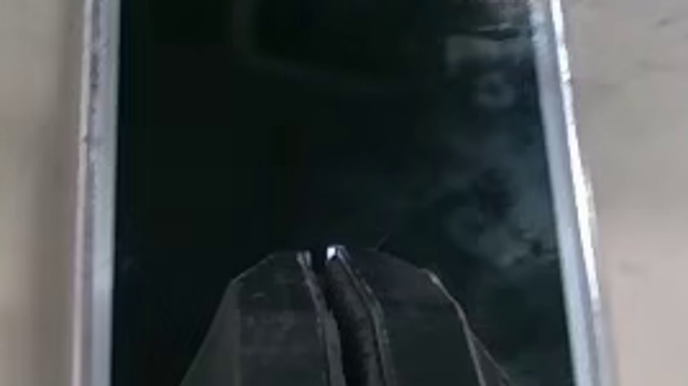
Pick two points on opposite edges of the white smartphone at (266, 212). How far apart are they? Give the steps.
Real size: about 6.0 cm
Endpoints: (79, 205), (588, 224)
Size in the image = sqrt((588 - 79)^2 + (224 - 205)^2) = 509 px
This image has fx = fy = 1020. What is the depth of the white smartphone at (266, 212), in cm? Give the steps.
Distance = focal length * real size / size in the image = 1020 * 6.0 / 509 = 12.0 cm
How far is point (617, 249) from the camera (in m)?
0.120
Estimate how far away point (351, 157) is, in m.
0.118
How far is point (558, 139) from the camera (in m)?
0.123
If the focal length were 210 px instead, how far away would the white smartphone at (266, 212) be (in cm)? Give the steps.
Distance = focal length * real size / size in the image = 210 * 6.0 / 509 = 2.5 cm
